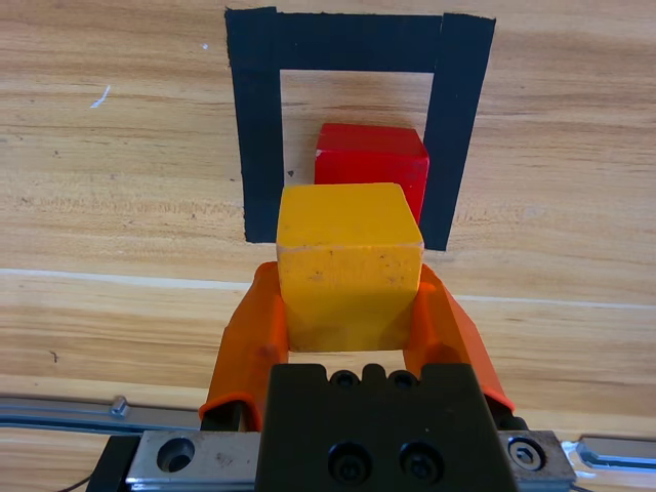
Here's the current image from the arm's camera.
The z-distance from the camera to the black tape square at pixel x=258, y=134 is 17.8 centimeters.
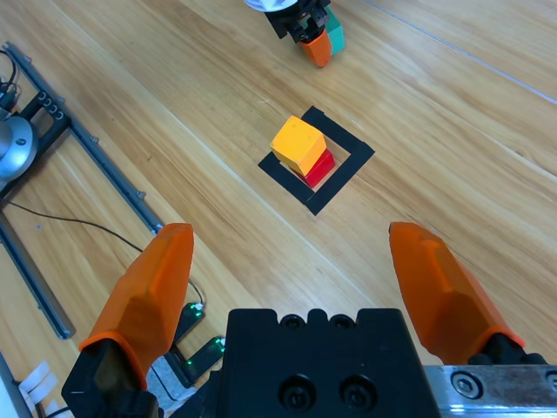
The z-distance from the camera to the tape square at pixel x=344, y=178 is 40.0 centimeters.
